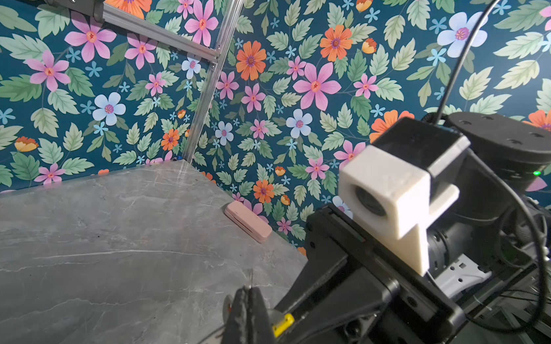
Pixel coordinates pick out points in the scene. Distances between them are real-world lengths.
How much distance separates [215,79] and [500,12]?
2.505 ft

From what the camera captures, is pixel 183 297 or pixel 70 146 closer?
pixel 183 297

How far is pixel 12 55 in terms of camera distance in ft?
1.15

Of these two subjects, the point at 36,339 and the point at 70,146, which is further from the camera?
the point at 70,146

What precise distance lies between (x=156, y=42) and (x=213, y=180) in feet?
1.67

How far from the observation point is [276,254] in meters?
0.68

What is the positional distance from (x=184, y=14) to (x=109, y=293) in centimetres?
67.7

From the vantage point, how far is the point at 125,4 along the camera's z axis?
0.47 meters

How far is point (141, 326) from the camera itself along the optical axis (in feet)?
1.16

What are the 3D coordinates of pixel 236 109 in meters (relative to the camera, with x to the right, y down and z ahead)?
(-0.153, -0.222, 0.822)

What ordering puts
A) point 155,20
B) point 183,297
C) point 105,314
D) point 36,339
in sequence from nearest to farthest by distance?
1. point 36,339
2. point 105,314
3. point 183,297
4. point 155,20

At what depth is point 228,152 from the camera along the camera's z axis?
868mm

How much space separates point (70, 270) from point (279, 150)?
2.058 feet

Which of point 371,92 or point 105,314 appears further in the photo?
point 371,92

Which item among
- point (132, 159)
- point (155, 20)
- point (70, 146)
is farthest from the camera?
point (132, 159)

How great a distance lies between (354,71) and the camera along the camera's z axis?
0.66 m

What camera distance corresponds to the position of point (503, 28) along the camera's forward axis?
1.797 ft

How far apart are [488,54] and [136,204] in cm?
92.1

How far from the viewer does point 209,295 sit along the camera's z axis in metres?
0.46

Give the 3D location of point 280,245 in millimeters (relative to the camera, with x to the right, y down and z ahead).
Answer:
(11, 227, 729)

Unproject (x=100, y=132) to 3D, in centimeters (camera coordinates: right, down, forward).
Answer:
(-48.5, -10.4, 55.7)

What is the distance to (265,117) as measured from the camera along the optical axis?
30.97 inches

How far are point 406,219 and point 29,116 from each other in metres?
0.67
